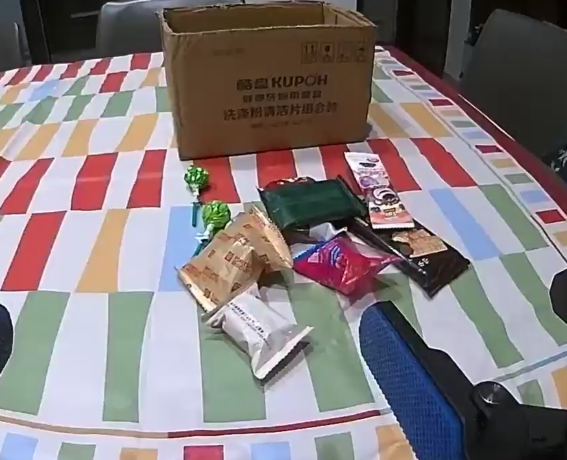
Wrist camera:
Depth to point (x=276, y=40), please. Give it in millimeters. 403 mm
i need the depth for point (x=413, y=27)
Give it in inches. 133.2 in
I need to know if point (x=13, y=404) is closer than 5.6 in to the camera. no
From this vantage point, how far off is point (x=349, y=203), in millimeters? 379 mm
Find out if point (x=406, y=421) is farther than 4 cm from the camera yes
